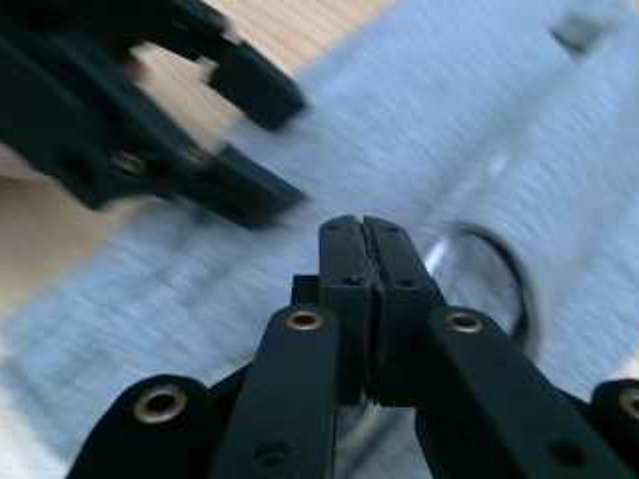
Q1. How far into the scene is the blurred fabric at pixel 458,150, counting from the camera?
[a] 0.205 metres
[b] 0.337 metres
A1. [a]

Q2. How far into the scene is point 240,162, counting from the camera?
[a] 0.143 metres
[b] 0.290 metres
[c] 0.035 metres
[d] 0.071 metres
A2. [a]

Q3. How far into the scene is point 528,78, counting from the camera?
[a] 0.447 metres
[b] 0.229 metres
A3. [b]

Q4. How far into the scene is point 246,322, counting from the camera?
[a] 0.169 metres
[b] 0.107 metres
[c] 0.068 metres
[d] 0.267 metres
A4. [a]

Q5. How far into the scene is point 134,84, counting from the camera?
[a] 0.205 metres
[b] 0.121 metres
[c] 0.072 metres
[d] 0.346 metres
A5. [b]

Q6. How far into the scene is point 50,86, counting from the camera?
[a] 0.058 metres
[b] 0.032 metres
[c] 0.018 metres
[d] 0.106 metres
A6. [d]

